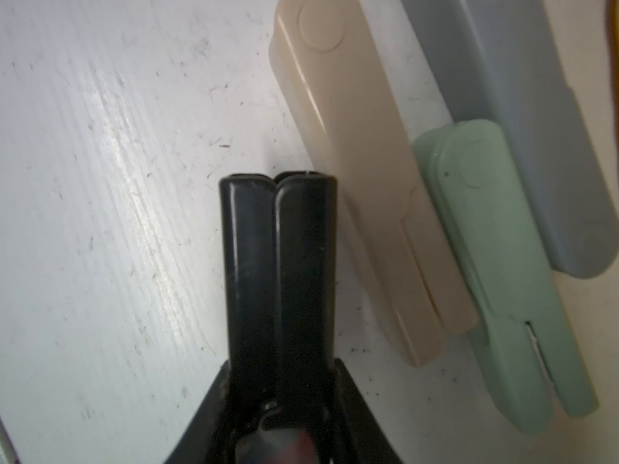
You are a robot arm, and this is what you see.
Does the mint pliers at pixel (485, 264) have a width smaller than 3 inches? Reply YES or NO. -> YES
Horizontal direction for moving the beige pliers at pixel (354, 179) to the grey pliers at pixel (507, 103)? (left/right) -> right
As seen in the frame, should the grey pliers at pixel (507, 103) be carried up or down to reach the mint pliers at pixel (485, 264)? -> down
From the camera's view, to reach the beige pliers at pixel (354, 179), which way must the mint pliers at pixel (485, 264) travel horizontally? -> left
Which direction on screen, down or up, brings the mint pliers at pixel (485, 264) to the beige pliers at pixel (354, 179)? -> up
